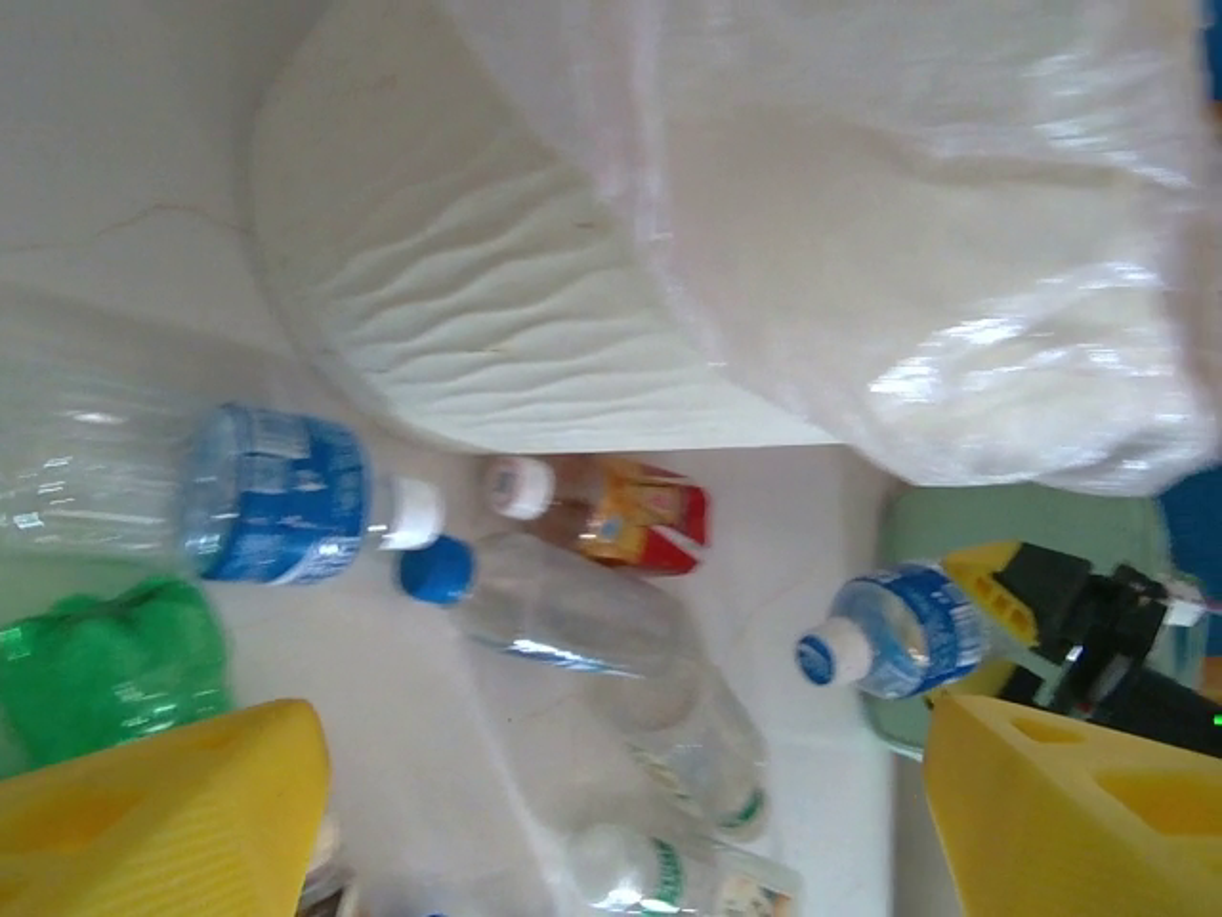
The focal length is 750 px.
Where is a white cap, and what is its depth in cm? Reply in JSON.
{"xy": [520, 486], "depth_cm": 35.6}
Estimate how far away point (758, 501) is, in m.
0.585
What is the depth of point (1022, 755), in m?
0.073
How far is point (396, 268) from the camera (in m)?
0.246
